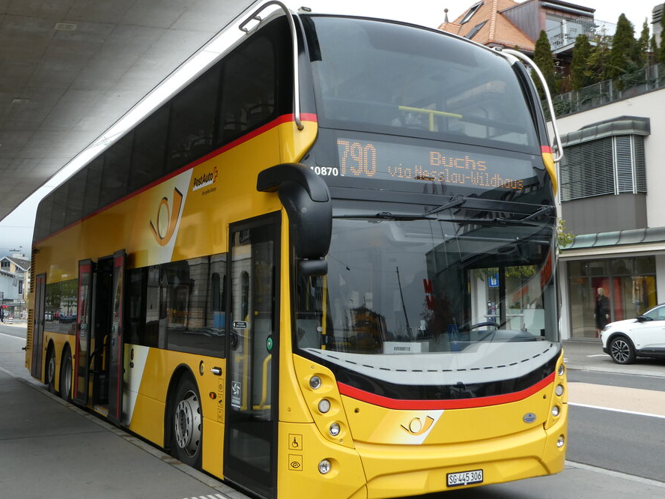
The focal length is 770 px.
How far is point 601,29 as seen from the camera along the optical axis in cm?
4442

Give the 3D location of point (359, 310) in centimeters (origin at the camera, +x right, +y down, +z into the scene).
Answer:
(21, 46, 587)

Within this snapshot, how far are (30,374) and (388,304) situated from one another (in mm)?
14772

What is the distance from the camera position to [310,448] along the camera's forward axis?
5660 millimetres

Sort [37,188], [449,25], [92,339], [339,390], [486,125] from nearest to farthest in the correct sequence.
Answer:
[339,390] → [486,125] → [92,339] → [37,188] → [449,25]

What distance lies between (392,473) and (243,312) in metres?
1.93

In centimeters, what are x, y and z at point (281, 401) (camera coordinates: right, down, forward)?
(-39, 116, 588)

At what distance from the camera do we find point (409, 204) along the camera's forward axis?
20.3 feet

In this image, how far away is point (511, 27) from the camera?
5232 centimetres

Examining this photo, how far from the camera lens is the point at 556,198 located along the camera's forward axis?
707 centimetres

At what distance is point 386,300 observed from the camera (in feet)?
19.5

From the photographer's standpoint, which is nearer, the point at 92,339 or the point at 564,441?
the point at 564,441

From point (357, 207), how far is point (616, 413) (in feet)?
26.9

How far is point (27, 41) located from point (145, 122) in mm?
1944

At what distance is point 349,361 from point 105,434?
5.69 metres

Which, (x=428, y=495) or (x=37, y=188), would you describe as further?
(x=37, y=188)

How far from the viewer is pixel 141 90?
1315 cm

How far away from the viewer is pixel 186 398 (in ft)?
27.0

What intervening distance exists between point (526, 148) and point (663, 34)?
32657mm

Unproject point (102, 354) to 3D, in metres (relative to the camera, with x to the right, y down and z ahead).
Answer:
(-3.52, 1.61, 11.76)

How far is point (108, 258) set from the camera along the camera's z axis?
11.3 meters

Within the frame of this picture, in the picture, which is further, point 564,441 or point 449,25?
point 449,25

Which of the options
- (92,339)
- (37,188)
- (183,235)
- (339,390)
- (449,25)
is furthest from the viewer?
(449,25)
